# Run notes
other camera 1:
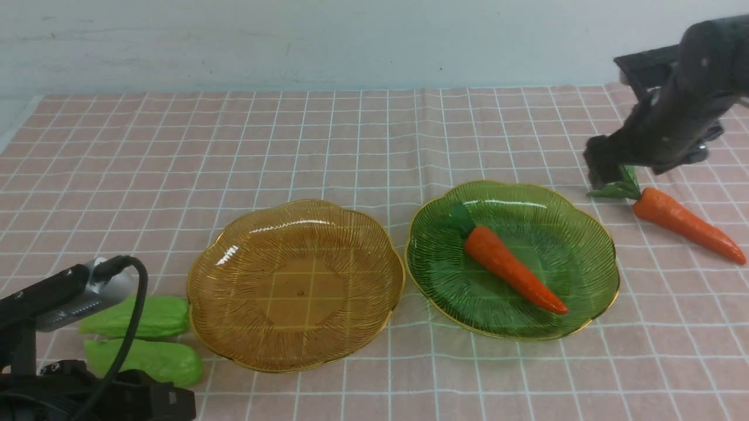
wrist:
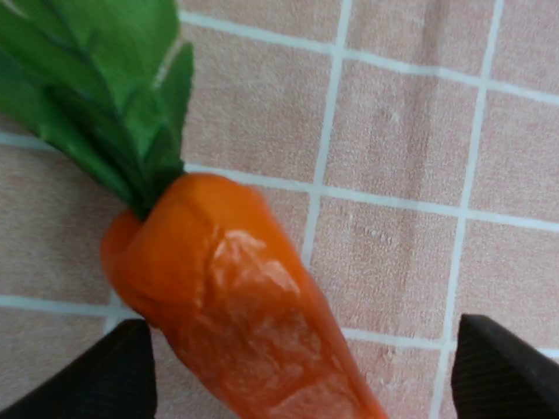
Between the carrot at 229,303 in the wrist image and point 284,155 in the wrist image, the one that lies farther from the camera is point 284,155 in the wrist image.
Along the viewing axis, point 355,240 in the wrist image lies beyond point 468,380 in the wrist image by 8cm.
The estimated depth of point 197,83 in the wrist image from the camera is 17cm.
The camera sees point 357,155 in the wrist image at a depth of 18cm.
